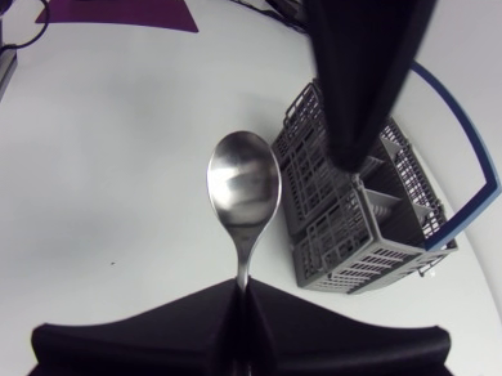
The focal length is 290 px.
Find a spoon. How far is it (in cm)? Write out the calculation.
Position in the image: (241, 173)
Opposite edges: (216, 213), (274, 213)
Apparent span = 274 - 216 = 58 px
True span: about 2.2 cm
Distance from the camera = focal length * true span / apparent span = 290 * 2.2 / 58 = 11.0 cm
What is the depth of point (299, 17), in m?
0.847
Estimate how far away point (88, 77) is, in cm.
33.7
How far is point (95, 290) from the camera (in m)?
0.211
